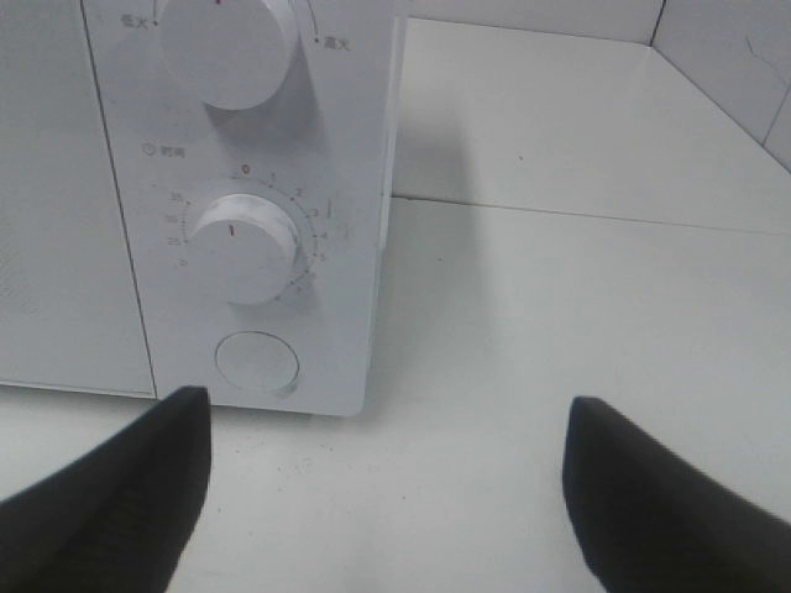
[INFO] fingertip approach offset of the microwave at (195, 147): 4.3 inches
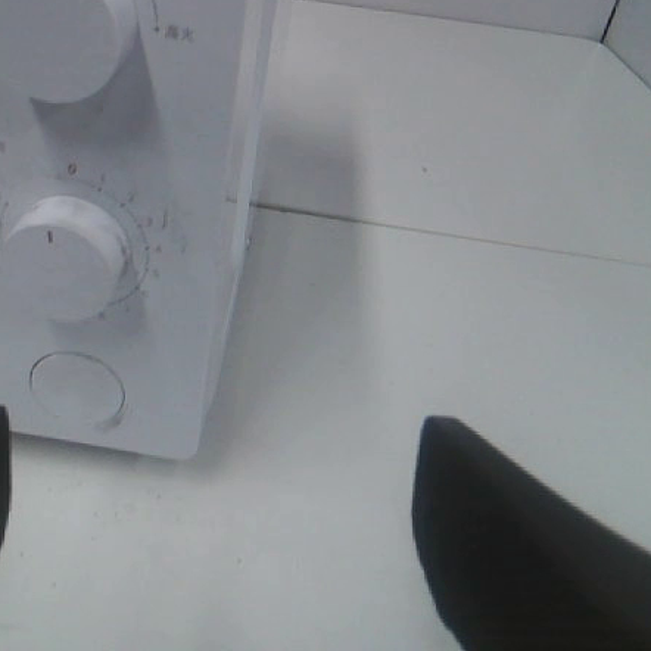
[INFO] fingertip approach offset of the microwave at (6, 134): 4.6 inches
